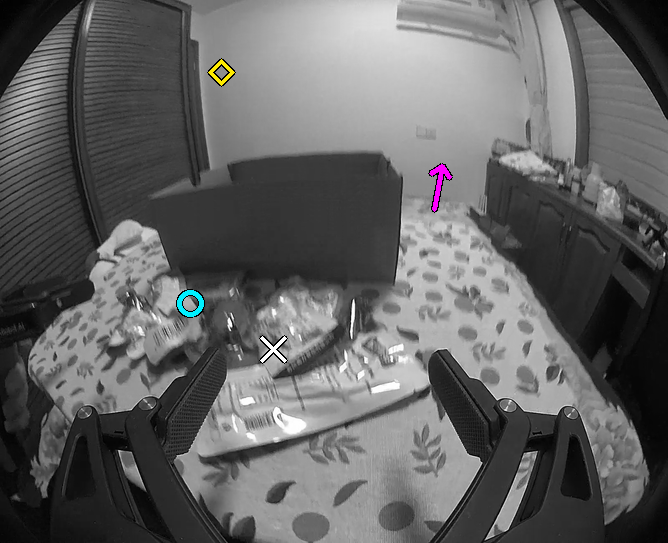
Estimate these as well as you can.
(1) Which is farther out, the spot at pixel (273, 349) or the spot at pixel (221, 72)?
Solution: The spot at pixel (221, 72).
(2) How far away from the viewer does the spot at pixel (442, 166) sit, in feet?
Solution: 6.3 feet.
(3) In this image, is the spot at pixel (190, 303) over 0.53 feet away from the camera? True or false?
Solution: True.
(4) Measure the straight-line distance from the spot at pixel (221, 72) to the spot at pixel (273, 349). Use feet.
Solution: 8.3 feet.
